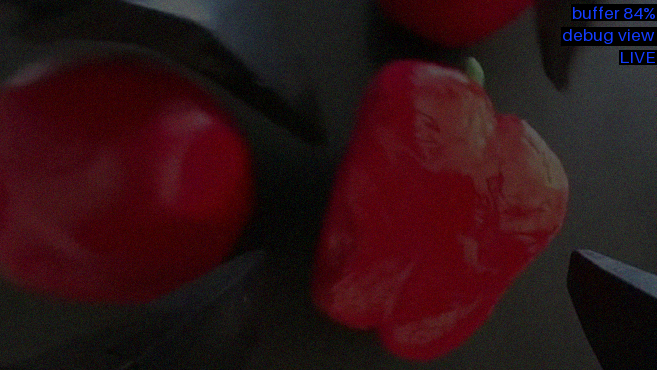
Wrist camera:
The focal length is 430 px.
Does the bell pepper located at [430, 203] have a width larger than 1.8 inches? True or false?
true
